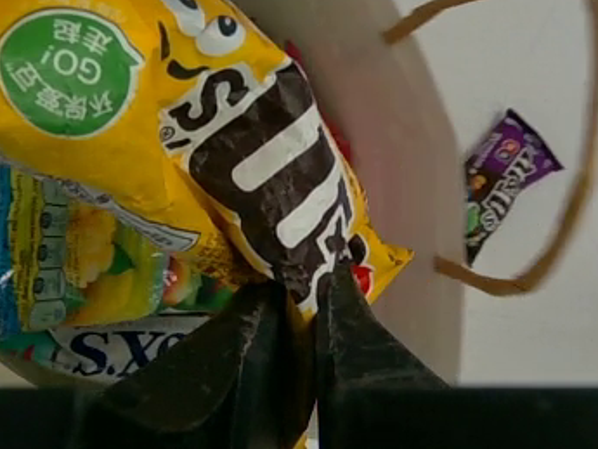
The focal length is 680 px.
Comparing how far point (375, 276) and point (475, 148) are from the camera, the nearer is point (375, 276).
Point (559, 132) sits 0.531 m from the camera.
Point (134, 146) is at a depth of 0.104 m.
